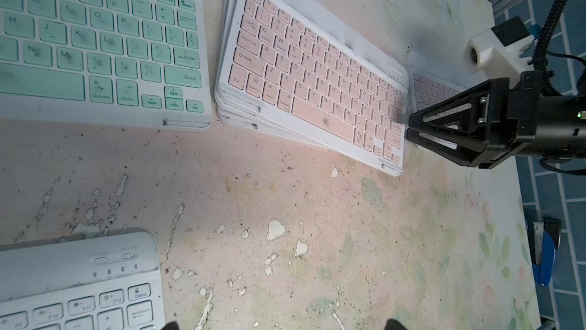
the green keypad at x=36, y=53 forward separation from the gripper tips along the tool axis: 4.5 in
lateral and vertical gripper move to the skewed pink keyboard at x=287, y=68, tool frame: 0.1 in right and 3.3 in up
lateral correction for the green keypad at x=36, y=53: Left
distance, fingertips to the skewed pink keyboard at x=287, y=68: 8.4 in
